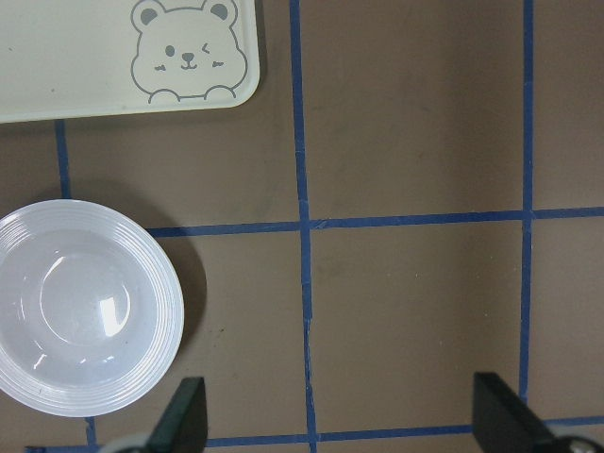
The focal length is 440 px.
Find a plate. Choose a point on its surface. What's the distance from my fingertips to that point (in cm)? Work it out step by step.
Where the fingertips would meet: pixel (336, 384), depth: about 16.0 cm
Plate: pixel (92, 313), depth: about 46.9 cm
Forward = object depth - fingertip depth = 46.9 - 16.0 = 30.9 cm
Right of the fingertips: about -23.7 cm
Down from the fingertips: about 3.6 cm
Distance = sqrt(forward^2 + right^2 + down^2) = sqrt(30.9^2 + (-23.7)^2 + 3.6^2) = 39.1 cm
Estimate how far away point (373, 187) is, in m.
0.46
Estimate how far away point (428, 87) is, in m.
0.45
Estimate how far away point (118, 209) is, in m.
0.46
